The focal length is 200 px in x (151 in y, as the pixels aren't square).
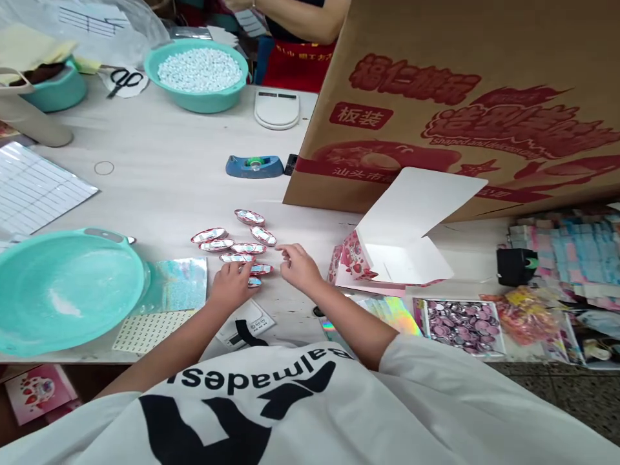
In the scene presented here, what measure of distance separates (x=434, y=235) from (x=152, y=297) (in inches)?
36.58

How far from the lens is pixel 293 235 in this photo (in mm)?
652

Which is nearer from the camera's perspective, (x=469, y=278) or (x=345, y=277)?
(x=345, y=277)

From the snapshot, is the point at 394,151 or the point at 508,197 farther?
the point at 508,197

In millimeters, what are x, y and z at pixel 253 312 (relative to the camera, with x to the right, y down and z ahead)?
(-147, 273, 507)

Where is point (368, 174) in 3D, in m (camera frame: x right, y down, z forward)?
(0.115, -0.158, 0.434)

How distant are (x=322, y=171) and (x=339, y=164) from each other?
44 mm

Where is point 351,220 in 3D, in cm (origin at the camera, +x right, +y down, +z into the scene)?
(12.8, -5.1, 68.7)

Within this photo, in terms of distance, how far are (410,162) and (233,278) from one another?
46.2 cm

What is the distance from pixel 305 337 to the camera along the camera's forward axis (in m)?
0.559

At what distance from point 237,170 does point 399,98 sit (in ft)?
1.564

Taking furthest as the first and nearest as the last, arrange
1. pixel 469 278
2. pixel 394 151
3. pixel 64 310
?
1. pixel 469 278
2. pixel 64 310
3. pixel 394 151

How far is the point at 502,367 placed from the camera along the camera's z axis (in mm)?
1465

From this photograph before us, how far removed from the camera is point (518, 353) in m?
0.714

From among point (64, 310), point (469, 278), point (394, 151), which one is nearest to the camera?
point (394, 151)

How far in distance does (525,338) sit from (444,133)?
2.783 feet

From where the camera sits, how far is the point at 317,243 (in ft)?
2.173

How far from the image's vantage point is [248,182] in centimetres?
64.1

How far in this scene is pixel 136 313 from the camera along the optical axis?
47.5 centimetres

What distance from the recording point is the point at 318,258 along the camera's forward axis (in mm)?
656

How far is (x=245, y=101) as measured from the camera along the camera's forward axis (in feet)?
2.300

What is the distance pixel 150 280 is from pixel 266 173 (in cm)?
52.4
